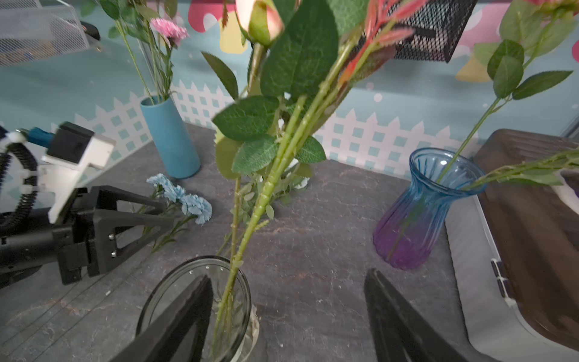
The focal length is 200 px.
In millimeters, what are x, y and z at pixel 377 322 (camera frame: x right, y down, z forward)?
(39, 58, 85)

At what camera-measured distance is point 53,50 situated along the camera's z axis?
44.5cm

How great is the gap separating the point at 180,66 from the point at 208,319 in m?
0.872

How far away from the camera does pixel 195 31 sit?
656 millimetres

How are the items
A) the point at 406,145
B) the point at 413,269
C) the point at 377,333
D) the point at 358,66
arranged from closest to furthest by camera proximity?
1. the point at 377,333
2. the point at 358,66
3. the point at 413,269
4. the point at 406,145

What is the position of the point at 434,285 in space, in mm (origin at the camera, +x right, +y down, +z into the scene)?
(300, 205, 404)

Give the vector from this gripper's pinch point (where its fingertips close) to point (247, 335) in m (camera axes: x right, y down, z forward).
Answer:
(-0.044, 0.122, 0.140)

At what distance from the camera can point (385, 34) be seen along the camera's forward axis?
95 mm

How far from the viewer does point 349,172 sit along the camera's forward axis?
2.101 ft

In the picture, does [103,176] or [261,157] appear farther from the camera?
[103,176]

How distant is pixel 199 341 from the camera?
84 mm

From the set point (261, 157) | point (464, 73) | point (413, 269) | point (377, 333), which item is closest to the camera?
point (377, 333)

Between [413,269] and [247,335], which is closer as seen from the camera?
[247,335]

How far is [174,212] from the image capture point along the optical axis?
20.88 inches

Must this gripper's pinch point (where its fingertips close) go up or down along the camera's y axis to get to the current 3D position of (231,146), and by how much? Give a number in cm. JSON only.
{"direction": "up", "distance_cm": 6.8}

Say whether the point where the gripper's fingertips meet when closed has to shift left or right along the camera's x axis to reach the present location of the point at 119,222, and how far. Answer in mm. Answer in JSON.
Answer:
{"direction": "left", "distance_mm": 185}

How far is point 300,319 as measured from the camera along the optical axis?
36.5 cm

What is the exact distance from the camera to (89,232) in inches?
8.61

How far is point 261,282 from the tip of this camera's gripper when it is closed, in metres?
0.352

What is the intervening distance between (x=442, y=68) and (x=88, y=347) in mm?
865

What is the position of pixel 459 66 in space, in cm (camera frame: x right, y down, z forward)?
(39.5, -22.9, 45.7)

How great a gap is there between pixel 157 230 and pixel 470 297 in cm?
51.4

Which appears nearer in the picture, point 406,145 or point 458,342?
point 458,342

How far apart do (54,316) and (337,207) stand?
608 mm

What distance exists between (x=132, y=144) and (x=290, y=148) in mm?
893

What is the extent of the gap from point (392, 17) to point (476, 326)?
0.458 m

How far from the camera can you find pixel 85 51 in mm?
599
